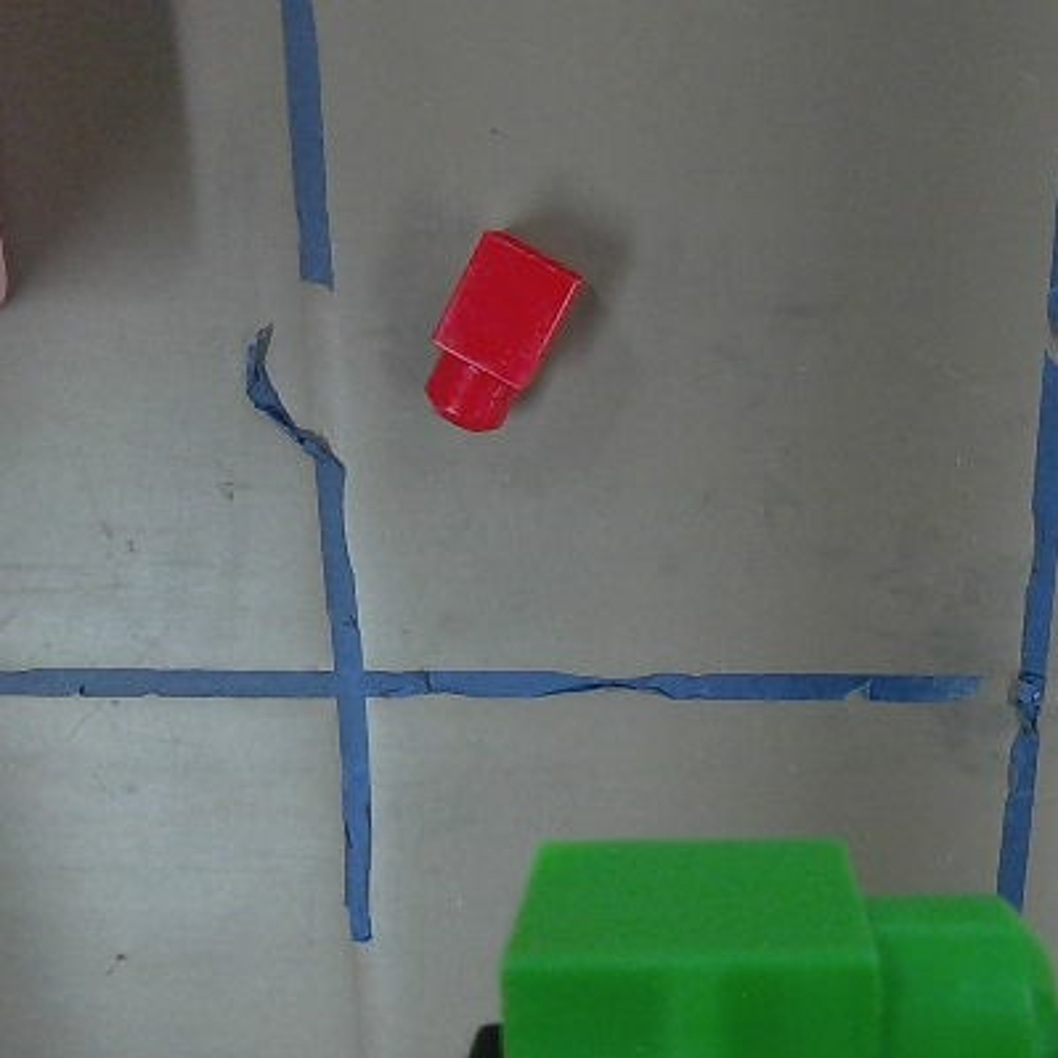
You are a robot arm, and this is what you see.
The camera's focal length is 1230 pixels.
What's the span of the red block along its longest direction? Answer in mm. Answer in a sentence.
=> The longest measurement of the red block is around 57 millimetres.
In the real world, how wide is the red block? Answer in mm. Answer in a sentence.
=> Side to side, the width of the red block is about 31 millimetres.
